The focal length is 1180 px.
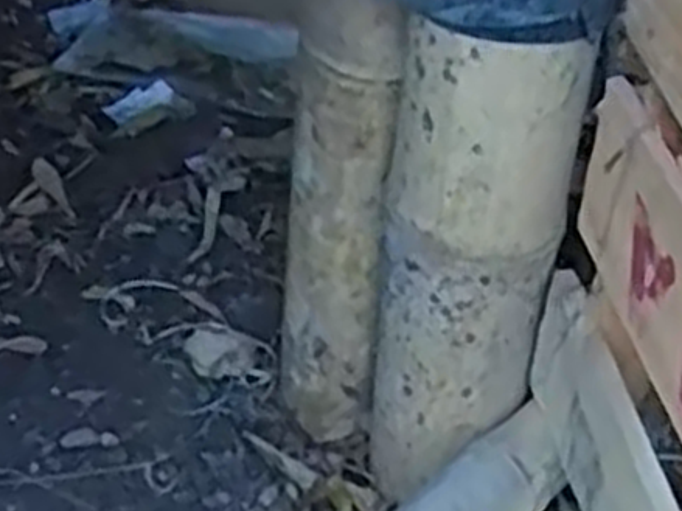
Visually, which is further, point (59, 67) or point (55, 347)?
point (59, 67)

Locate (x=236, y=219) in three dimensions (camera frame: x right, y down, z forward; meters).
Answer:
(-0.080, -0.027, 0.907)

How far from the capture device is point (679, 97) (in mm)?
419

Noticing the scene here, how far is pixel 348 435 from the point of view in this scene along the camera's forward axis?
731 millimetres

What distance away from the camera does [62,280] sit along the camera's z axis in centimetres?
84.1

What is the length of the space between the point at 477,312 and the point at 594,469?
0.091m

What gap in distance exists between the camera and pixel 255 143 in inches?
38.65

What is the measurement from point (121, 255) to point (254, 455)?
0.220 m

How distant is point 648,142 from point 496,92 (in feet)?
0.222

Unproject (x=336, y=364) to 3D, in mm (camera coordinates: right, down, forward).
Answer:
(-3, 64, 702)

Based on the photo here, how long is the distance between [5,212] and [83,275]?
0.088 meters

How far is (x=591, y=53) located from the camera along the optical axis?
49.0cm

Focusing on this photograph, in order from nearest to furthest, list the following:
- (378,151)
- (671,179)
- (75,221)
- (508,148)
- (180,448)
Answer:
(671,179) → (508,148) → (378,151) → (180,448) → (75,221)

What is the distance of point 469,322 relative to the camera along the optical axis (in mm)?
584

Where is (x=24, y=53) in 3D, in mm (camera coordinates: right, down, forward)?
(-290, -185, 1081)

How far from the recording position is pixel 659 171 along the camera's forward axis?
0.460 meters

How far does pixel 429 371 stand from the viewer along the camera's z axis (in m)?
0.612

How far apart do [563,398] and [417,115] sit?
0.164 meters

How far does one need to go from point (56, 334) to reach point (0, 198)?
158mm

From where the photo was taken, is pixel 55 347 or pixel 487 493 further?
pixel 55 347

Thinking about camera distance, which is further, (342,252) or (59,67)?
(59,67)

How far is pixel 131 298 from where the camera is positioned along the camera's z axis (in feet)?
2.707

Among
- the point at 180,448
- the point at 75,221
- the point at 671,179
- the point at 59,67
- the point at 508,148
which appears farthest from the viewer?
the point at 59,67
